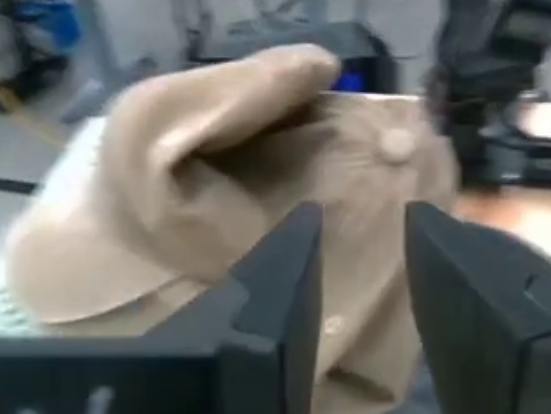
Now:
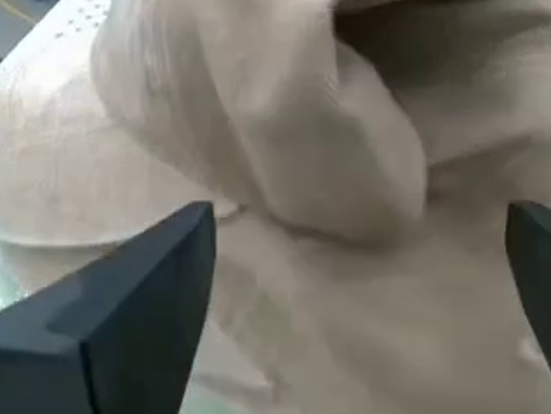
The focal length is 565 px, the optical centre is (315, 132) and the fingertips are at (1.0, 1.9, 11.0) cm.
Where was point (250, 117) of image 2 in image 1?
[152, 224]
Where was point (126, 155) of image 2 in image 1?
[109, 253]
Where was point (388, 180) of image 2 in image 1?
[228, 246]
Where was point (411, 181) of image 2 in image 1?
[246, 244]
